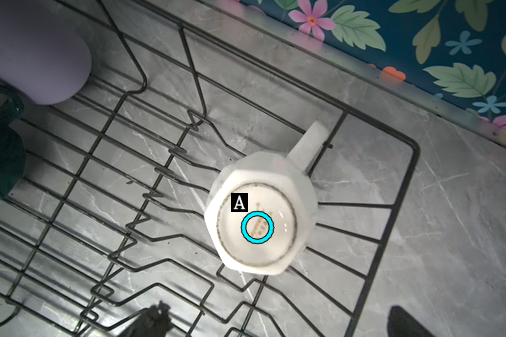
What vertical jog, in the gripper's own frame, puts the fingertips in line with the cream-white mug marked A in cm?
0.8 centimeters up
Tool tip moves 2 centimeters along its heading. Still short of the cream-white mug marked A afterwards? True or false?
true
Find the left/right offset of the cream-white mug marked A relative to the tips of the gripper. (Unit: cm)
0.7 centimeters left
